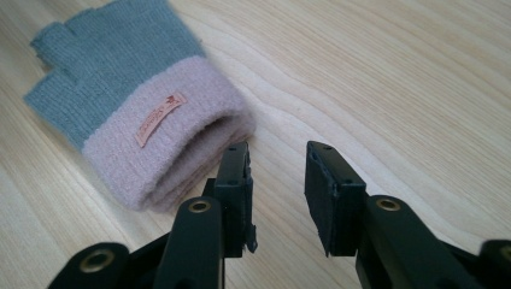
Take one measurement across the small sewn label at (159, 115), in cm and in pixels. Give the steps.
Physical size: about 3.1 cm
Edge pixels: (137, 140), (180, 94)
Size in pixels = sqrt((180 - 137)^2 + (140 - 94)^2) = 63 px
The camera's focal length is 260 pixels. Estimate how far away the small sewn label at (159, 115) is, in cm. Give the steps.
Depth = focal length * physical size / size in pixels = 260 * 3.1 / 63 = 12.8 cm
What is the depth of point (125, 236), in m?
0.146
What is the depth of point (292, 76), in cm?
18.3
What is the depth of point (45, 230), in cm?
14.7
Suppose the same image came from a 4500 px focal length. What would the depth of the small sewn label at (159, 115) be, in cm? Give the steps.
Depth = focal length * physical size / size in pixels = 4500 * 3.1 / 63 = 221.4 cm
